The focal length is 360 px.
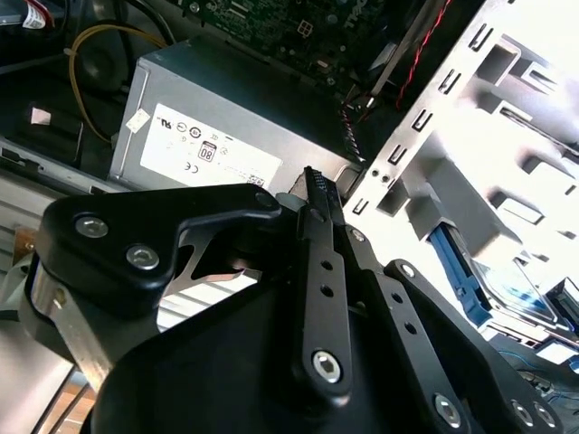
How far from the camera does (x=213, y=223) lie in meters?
0.10

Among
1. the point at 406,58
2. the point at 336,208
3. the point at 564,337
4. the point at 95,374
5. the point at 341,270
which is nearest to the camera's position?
the point at 95,374

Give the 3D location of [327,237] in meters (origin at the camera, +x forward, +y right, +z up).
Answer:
(0.111, 0.012, -0.007)

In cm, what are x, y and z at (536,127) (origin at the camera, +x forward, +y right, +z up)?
(34.4, 24.0, 8.5)

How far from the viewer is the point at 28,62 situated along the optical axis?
279 millimetres

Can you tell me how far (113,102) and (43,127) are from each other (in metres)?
0.14

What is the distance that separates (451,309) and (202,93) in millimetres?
163

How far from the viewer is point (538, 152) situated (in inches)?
14.17

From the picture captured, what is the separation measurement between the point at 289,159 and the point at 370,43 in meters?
0.11

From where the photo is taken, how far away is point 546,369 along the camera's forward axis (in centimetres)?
177.4

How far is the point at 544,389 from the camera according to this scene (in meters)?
1.86

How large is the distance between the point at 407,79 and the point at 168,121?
0.13 m

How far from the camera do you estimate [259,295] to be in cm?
8.4

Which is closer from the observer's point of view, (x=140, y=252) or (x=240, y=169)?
(x=140, y=252)

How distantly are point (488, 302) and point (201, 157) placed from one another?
0.796 feet

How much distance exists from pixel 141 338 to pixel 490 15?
0.19 meters

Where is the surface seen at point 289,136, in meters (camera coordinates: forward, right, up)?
(0.206, 0.000, 0.045)

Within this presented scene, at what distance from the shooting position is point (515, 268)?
35.9 centimetres

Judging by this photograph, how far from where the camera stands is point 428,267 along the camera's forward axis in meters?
0.45

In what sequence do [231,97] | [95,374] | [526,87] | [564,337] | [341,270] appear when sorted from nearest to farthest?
[95,374] → [341,270] → [231,97] → [564,337] → [526,87]

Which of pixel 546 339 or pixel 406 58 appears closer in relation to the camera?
pixel 406 58

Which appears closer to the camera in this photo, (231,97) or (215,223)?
(215,223)

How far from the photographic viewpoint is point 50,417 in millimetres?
451
